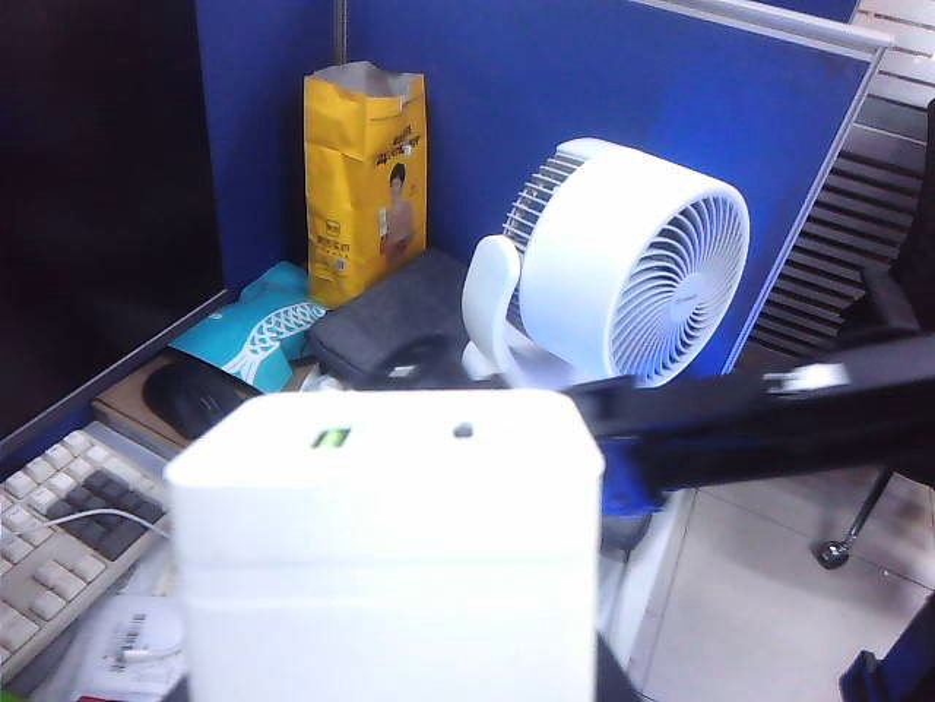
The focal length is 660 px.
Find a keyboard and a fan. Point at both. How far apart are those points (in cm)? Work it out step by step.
Keyboard: pixel (56, 569), depth: about 54.9 cm
Fan: pixel (608, 278), depth: about 50.4 cm
Gap across the image: about 50.5 cm
Depth gap = 54.9 - 50.4 = 4.5 cm
Straight-line distance = sqrt(gap across the image^2 + depth gap^2) = sqrt(50.5^2 + 4.5^2) = 50.7 cm
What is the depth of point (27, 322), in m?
0.45
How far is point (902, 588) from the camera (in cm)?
169.1
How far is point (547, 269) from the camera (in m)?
0.54
